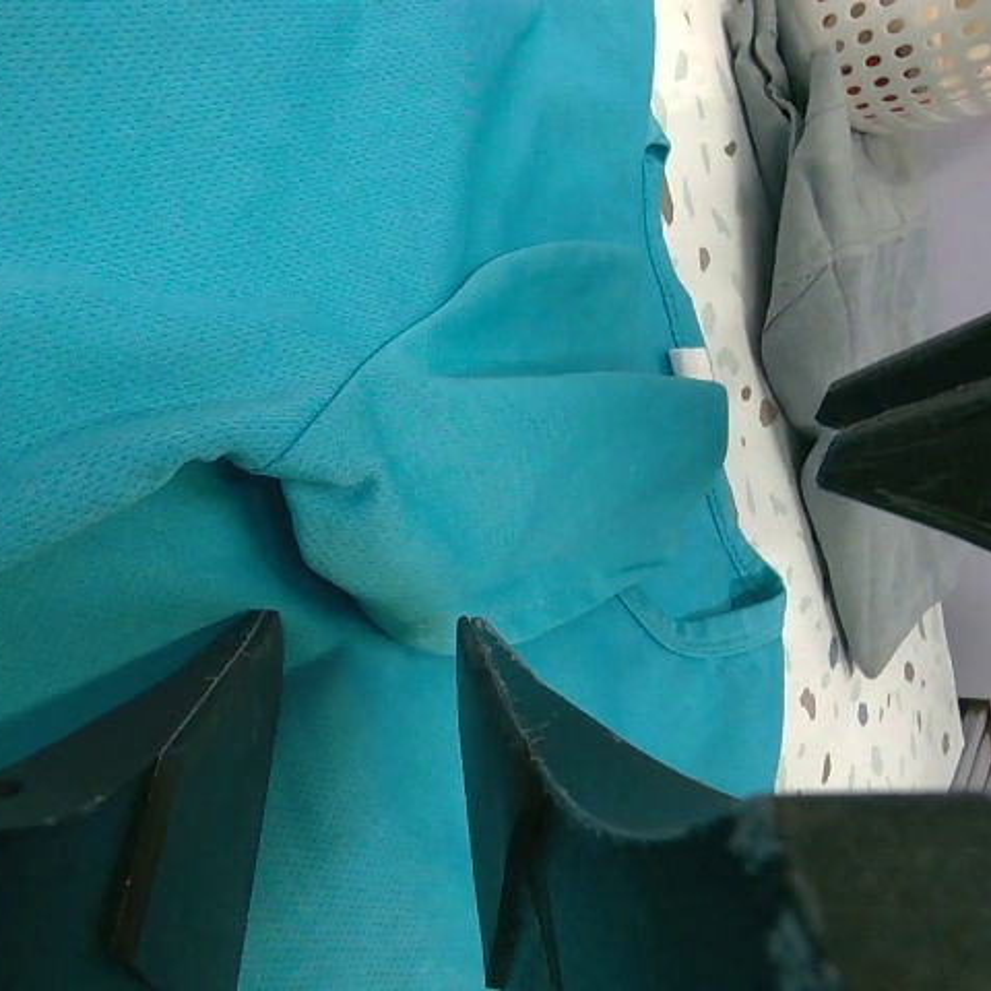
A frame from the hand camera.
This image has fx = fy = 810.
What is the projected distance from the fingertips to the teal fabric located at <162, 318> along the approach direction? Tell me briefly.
2.8 cm ahead.
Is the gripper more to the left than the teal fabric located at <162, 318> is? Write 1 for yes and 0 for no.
0
